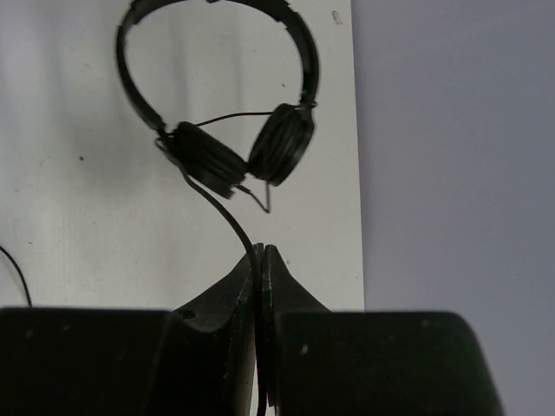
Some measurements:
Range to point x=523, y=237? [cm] 50.7 centimetres.
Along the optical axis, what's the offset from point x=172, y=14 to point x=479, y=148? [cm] 12.9 centimetres.
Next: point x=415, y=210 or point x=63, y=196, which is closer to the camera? Point x=63, y=196.
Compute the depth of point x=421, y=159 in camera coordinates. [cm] 61.1 centimetres.
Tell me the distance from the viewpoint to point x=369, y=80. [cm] 67.2 centimetres.
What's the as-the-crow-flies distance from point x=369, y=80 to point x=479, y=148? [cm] 25.1 centimetres.
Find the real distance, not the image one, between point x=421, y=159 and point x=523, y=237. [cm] 20.3 centimetres.
